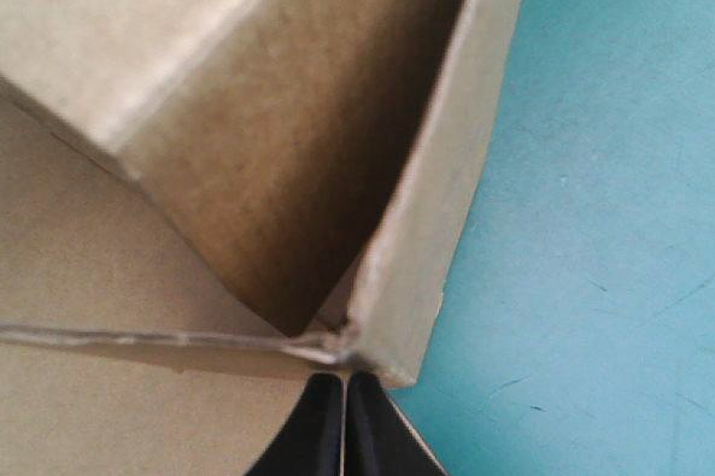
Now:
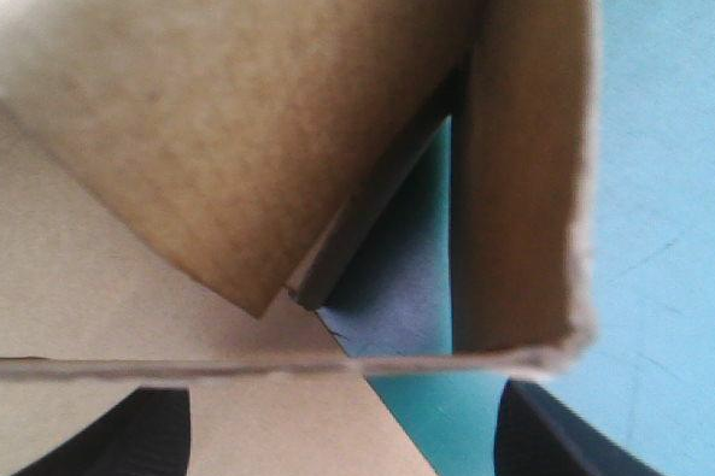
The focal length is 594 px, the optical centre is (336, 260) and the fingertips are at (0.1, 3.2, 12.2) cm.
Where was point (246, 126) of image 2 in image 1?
[303, 182]
